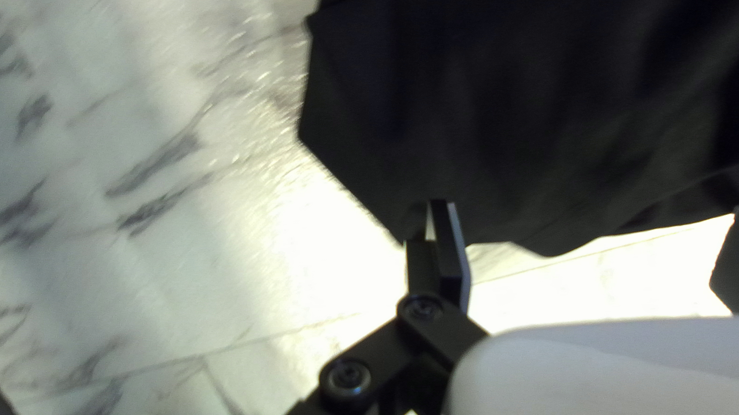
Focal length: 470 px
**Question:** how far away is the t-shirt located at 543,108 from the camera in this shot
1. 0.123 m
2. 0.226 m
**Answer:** 2.

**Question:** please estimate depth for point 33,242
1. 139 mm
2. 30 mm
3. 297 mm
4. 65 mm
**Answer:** 3.

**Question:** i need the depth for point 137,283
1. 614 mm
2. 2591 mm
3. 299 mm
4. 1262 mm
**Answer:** 3.

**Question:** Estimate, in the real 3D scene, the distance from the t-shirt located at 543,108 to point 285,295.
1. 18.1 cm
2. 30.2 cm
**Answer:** 1.

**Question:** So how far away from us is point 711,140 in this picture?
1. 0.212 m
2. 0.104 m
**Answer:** 1.

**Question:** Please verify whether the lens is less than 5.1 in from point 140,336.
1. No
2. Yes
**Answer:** 1.

